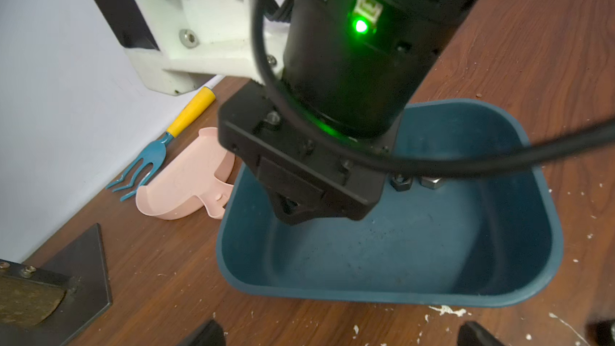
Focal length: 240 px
the silver nut located at 427,184 z distance from camera: 25 cm
end effector lateral offset to the silver nut located at 427,184: right by 9 cm
